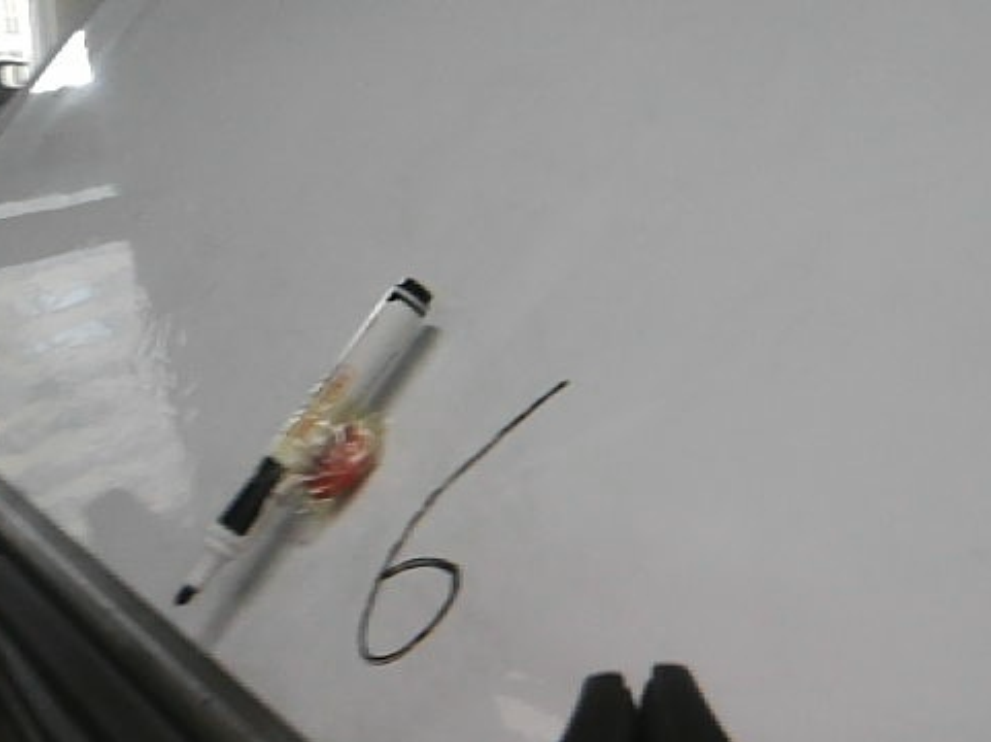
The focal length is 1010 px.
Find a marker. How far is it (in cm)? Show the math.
Pixel: (347, 396)
Endpoints: (186, 603), (425, 291)
Apparent size = sqrt((425 - 186)^2 + (603 - 291)^2) = 393 px
Real size ≈ 14.4 cm
Depth = focal length * real size / apparent size = 1010 * 14.4 / 393 = 37.0 cm
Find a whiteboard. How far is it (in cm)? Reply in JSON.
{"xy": [905, 293], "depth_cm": 29.5}
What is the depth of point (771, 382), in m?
0.305
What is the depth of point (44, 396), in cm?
55.1
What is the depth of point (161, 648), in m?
0.389
